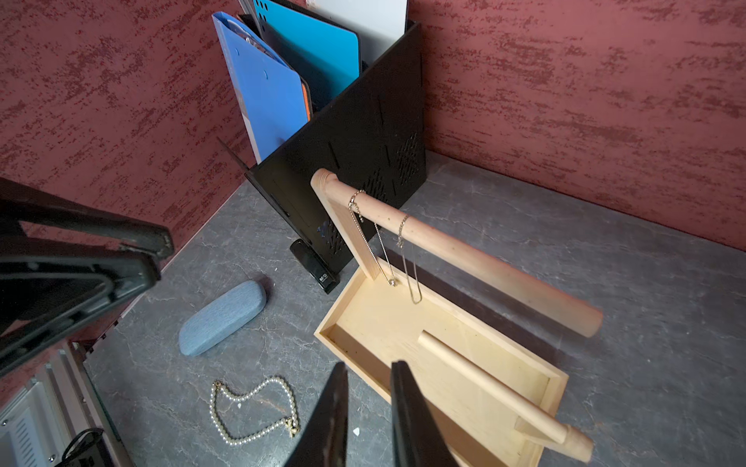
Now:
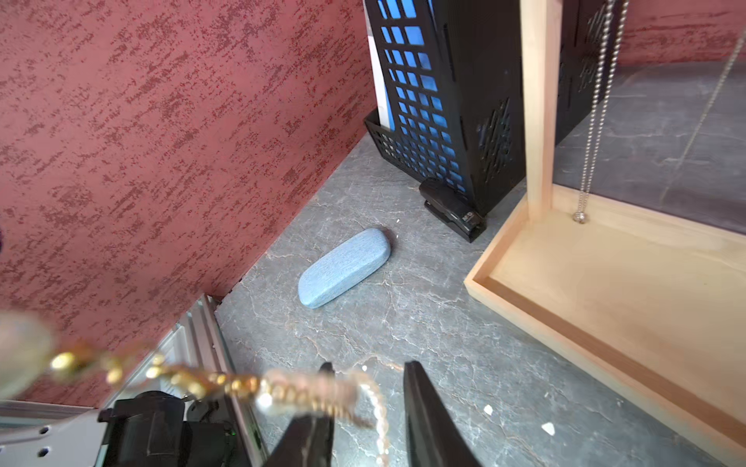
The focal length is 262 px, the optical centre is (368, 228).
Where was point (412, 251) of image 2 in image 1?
[284, 299]
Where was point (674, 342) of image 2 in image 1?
[425, 367]
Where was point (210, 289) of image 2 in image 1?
[76, 334]
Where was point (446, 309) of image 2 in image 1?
[305, 351]
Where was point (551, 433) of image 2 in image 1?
[357, 434]
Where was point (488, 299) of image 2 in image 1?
[328, 347]
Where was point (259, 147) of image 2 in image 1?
[130, 189]
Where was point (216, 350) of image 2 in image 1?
[87, 404]
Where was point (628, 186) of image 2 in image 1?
[425, 257]
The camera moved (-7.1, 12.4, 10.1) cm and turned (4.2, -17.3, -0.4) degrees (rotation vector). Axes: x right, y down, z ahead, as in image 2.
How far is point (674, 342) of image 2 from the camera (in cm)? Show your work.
In image 1: (425, 367)
Lens distortion: small, but non-square pixels can throw off triangulation
Depth by eye ~ 22.0 cm
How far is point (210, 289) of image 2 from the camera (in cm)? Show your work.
In image 1: (76, 334)
Lens distortion: small
Without the rotation = (76, 334) rotated by (-4.2, 17.3, 0.4) degrees = (206, 328)
Parallax in y = 328 - 289 = 39 px
Pixels from centre = 328 - 228 = 100 px
Depth = (focal length * move down - pixels from centre * move ahead) / parallax = (262 * 12.4 - 100 * 10.1) / 39 = (3248.8 - 1010) / 39 = 2238.8 / 39 = 57.4 cm
